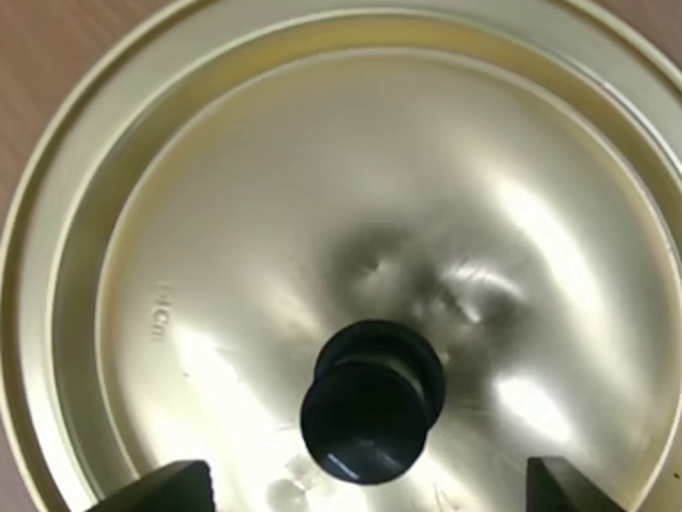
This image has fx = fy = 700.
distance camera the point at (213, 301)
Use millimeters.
161
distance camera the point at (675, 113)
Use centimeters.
13.4
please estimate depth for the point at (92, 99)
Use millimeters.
155
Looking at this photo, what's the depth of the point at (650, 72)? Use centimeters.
13.4
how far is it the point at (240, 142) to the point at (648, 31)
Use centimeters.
12.3
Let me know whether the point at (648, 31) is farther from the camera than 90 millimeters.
Yes.
